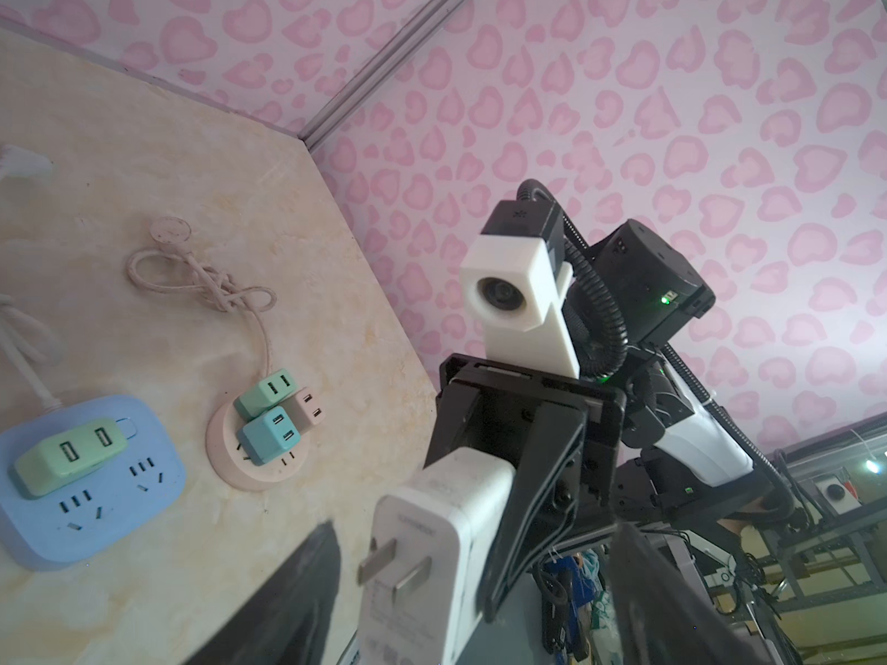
From the camera's point of view, which way should the gripper move to reach the plug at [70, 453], right or left?
Answer:
left
Does hugging the right side of the frame give less or more clearance from the blue square power strip than hugging the left side?
Answer:
more
Moving straight at a fixed speed, which of the metal prong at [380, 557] or the plug would take the camera more seconds to touch?
Answer:
the plug
If the image were mirrored left-to-right, which side would the plug be on relative to the metal prong, right or left?
Answer:
right
